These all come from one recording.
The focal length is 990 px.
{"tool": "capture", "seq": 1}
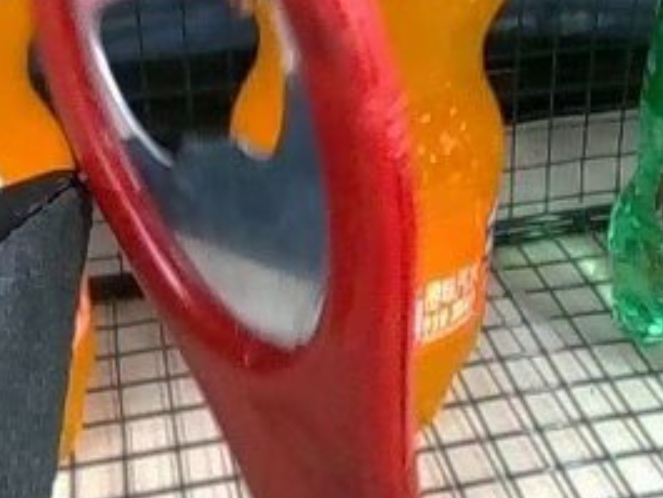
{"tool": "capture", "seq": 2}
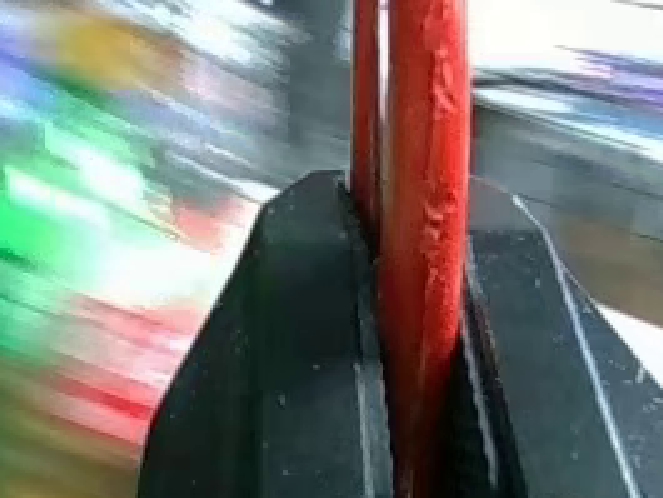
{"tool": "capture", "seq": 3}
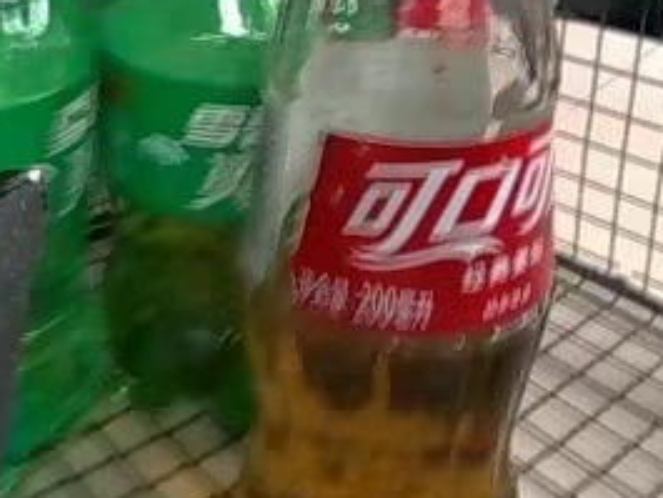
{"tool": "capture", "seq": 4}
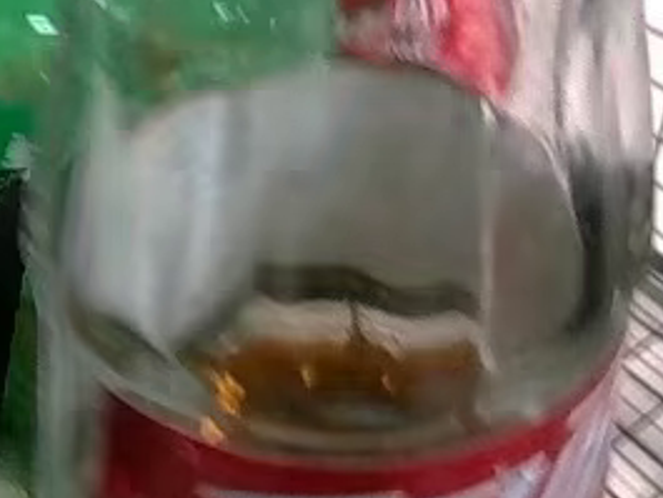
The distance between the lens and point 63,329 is 7.9cm.
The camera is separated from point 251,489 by 7.4cm.
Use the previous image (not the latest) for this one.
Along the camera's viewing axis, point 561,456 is 24.3cm out.
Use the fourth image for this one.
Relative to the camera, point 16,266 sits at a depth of 9.3cm.
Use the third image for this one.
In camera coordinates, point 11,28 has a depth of 17.6cm.
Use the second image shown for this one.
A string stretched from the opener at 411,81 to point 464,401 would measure 2.2cm.
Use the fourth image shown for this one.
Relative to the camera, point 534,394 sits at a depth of 7.7cm.
